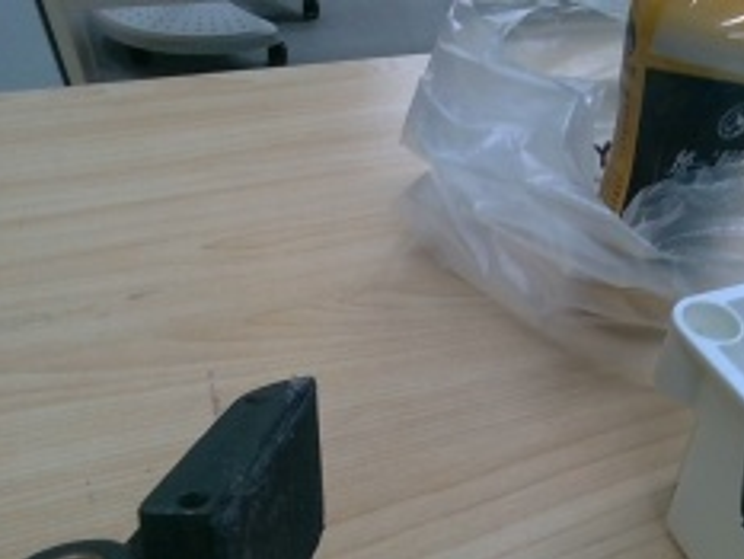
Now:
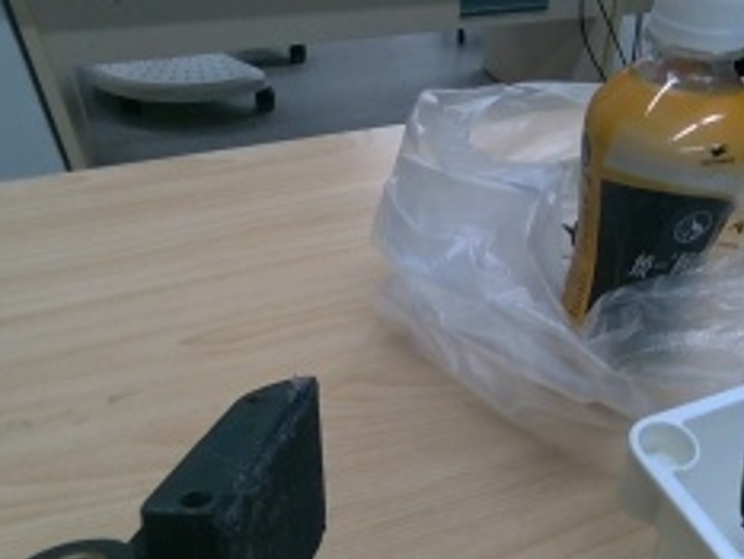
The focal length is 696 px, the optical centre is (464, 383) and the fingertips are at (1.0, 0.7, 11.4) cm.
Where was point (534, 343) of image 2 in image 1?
[573, 229]
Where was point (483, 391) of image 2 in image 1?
[513, 295]
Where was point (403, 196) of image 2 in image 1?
[439, 91]
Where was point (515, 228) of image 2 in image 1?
[552, 124]
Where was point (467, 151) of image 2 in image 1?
[502, 56]
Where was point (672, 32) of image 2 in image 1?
out of view
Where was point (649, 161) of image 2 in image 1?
[697, 45]
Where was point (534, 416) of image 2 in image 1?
[566, 319]
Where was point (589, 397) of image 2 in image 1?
[629, 282]
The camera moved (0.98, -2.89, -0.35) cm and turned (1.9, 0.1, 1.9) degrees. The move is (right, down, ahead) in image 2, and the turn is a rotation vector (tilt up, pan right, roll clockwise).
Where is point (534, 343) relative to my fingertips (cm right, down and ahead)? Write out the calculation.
Same point in image 1: (573, 229)
Lens distortion: small
Without the rotation = (573, 229) rotated by (-1.9, -0.1, -1.9) degrees = (566, 250)
Parallax in y = 250 - 343 = -93 px
Pixels from centre = 250 - 383 = -133 px
Depth = (focal length × move down - pixels from centre × move ahead) / parallax = (696 × (-2.89) - (-133) × (-0.35)) / (-93) = (-2011.44 - 46.55) / (-93) = -2057.99 / (-93) = 22.1 cm
Right of the camera = (x - centre x) × depth / focal length = (534 - 464) × 22.1 / 696 = 2.2 cm
Down from the camera = (y - centre y) × depth / focal length = (343 - 383) × 22.1 / 696 = -1.3 cm
From the fingertips = (right, down, depth) - fingertips = (2.2, -1.3, 22.1) - (1.0, 0.7, 11.4) = (1.2, -2.0, 10.7) cm
If I closed now, would that point be between the fingertips? no
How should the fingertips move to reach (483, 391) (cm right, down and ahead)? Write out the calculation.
Same point in image 1: (513, 295)
Lens distortion: small
Without the rotation = (513, 295) rotated by (-1.9, -0.1, -1.9) degrees = (509, 317)
Parallax in y = 317 - 391 = -74 px
Pixels from centre = 317 - 383 = -66 px
Depth = (focal length × move down - pixels from centre × move ahead) / parallax = (696 × (-2.89) - (-66) × (-0.35)) / (-74) = (-2011.44 - 23.1) / (-74) = -2034.54 / (-74) = 27.5 cm
Right of the camera = (x - centre x) × depth / focal length = (483 - 464) × 27.5 / 696 = 0.8 cm
Down from the camera = (y - centre y) × depth / focal length = (391 - 383) × 27.5 / 696 = 0.3 cm
From the fingertips = (right, down, depth) - fingertips = (0.8, 0.3, 27.5) - (1.0, 0.7, 11.4) = (-0.2, -0.4, 16.1) cm
If I closed now, would that point be between the fingertips? no
